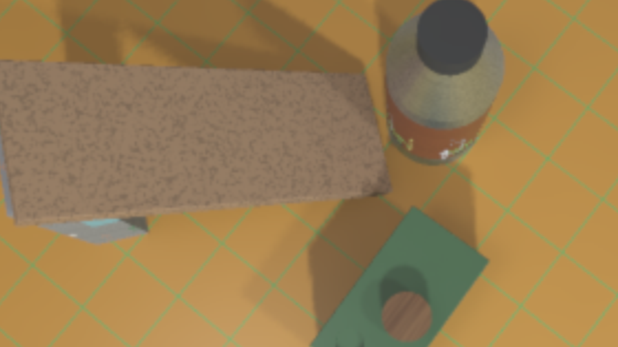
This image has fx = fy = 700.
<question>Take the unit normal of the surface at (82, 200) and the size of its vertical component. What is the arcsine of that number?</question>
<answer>55 degrees.</answer>
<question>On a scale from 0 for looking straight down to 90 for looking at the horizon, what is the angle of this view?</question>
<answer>15 degrees.</answer>
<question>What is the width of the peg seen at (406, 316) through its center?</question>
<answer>2.5cm.</answer>
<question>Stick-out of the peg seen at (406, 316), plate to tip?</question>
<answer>1.1cm.</answer>
